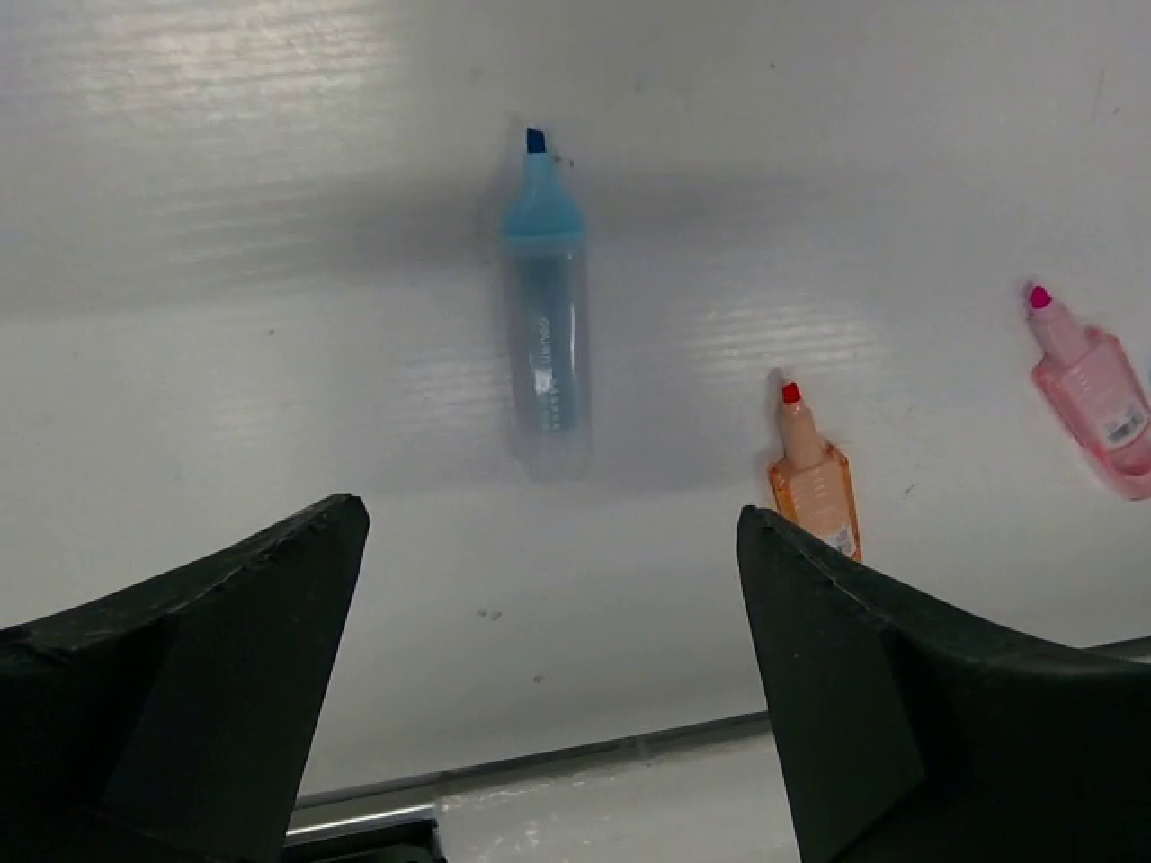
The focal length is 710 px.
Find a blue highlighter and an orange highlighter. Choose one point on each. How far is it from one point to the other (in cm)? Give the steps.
Blue highlighter: at (545, 232), depth ≈ 19.4 cm
Orange highlighter: at (810, 480), depth ≈ 24.2 cm
Gap in the image plane ≈ 11.4 cm
Depth gap = 24.2 - 19.4 = 4.8 cm
Total distance = √(gap in the image plane² + depth gap²) = √(11.4² + 4.8²) = 12.4 cm
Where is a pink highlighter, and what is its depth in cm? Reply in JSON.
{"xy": [1085, 376], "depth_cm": 23.9}
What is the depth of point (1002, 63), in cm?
19.6
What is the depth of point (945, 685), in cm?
6.7
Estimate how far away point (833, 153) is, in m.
0.201
